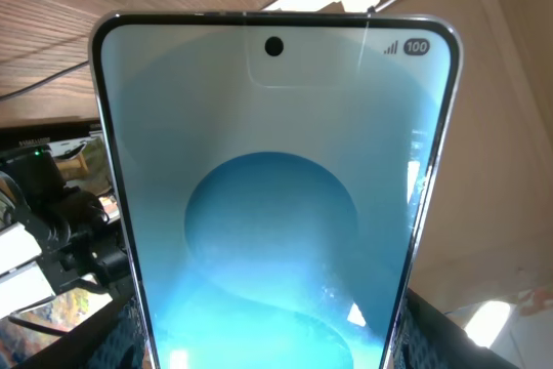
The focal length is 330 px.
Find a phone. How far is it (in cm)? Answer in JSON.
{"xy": [275, 112], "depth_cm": 6.7}
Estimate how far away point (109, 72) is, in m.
0.064
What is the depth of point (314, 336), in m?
0.089
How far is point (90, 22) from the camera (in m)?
0.276
